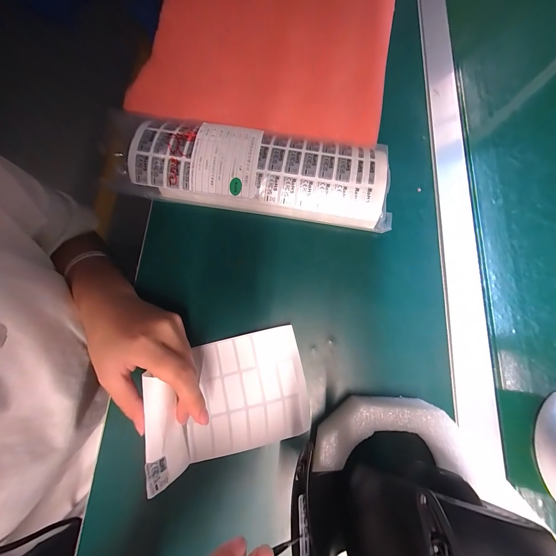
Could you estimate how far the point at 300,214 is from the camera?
27.5cm

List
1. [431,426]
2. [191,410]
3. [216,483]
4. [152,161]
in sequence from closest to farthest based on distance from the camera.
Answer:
[191,410] < [431,426] < [216,483] < [152,161]

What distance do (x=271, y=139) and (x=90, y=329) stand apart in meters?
0.265

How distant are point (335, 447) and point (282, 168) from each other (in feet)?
0.904

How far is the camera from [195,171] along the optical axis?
10.45 inches

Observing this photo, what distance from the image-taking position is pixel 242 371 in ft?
0.806

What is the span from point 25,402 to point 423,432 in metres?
0.332

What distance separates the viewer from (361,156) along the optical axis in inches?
10.64

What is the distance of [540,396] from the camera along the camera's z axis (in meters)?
0.237

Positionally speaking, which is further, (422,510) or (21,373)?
(21,373)

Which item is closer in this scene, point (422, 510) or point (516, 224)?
point (422, 510)

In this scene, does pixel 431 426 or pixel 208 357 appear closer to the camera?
pixel 431 426

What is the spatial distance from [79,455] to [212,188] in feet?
1.237

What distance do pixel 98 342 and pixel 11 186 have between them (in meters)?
0.161

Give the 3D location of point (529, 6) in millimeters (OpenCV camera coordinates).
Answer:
(575, -621, 537)

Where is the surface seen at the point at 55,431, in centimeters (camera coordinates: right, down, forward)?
(-19.9, 13.8, 21.1)

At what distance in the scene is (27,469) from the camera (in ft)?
0.622

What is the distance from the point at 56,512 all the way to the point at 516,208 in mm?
643

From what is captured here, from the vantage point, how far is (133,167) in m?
0.269

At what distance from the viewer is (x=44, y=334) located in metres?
0.209

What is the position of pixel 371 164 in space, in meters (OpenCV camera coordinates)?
(0.105, -0.128, 0.266)

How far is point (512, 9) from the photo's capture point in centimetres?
53.9

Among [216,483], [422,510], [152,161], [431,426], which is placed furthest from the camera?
[152,161]
